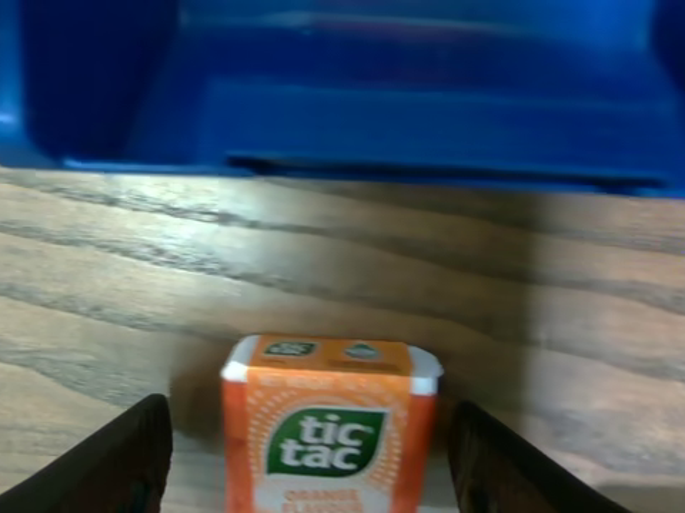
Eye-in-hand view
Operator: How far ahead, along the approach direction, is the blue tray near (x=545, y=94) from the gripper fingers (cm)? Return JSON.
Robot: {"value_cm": 0.7}
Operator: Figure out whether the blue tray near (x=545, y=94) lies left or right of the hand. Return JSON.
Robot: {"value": "right"}
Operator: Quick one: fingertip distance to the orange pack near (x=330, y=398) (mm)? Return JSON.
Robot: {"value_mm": 17}
